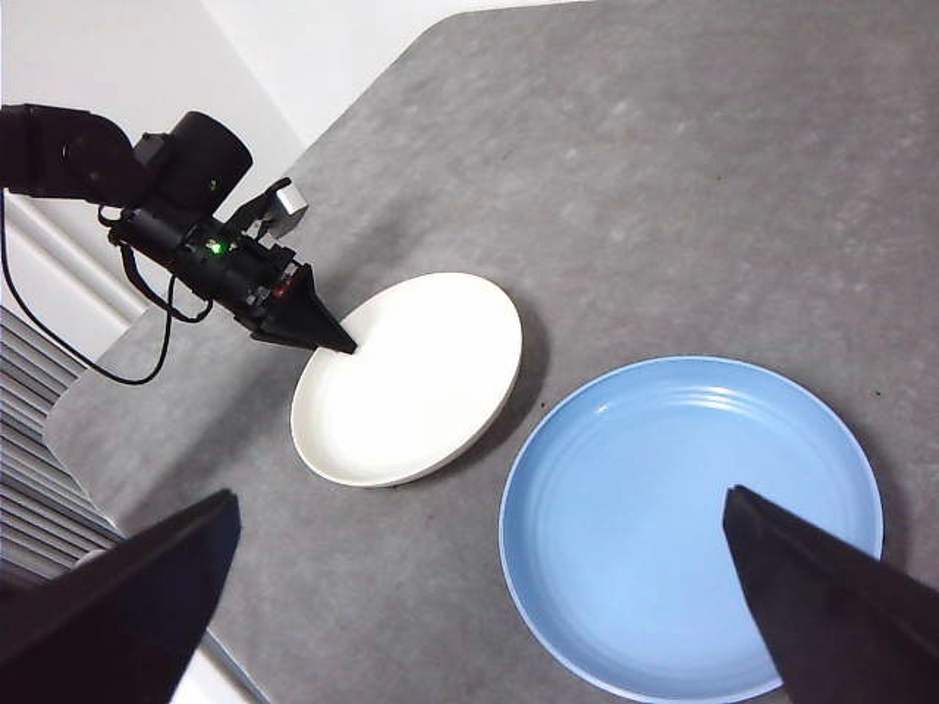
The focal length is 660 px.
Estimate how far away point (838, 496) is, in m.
0.342
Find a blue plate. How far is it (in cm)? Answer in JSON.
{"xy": [690, 519], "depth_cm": 37.1}
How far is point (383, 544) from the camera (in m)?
0.450
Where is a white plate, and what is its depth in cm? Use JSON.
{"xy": [418, 374], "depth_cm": 52.1}
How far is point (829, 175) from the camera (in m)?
0.483
